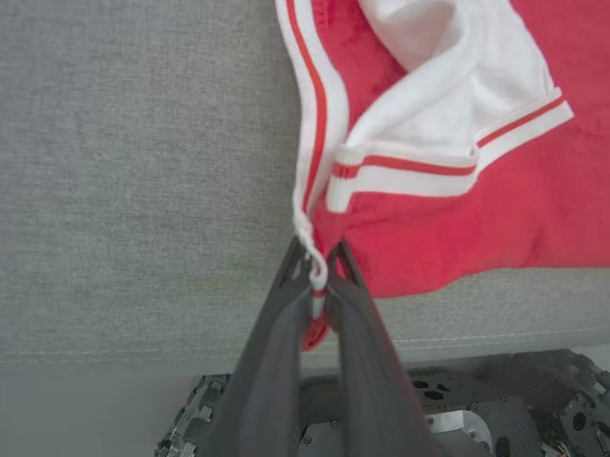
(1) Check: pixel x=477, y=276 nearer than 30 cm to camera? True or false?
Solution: True.
